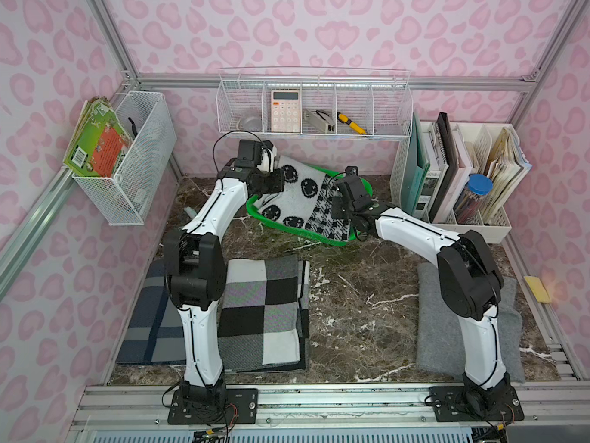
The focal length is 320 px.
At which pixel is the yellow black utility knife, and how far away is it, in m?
(356, 127), 0.992 m
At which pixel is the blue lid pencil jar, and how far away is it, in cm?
(467, 210), 98.1 cm
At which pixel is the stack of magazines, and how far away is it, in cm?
(508, 163), 88.8 cm
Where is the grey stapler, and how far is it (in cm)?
(326, 124), 91.3 cm
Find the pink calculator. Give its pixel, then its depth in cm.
(285, 103), 96.4 cm
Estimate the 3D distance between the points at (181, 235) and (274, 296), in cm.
42.4
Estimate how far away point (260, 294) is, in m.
0.92
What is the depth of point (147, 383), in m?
0.79
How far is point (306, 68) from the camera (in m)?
0.96
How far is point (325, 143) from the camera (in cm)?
117.1
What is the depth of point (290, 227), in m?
0.96
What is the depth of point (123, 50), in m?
0.88
